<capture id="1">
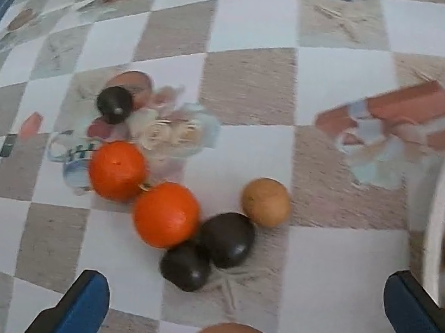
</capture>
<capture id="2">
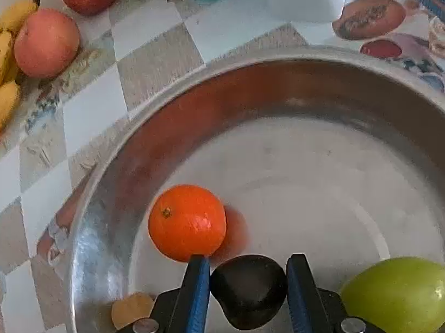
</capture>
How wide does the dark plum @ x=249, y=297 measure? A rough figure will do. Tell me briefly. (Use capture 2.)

Best guess: 3 cm.

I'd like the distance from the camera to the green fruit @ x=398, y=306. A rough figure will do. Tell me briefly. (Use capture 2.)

Estimated at 11 cm.

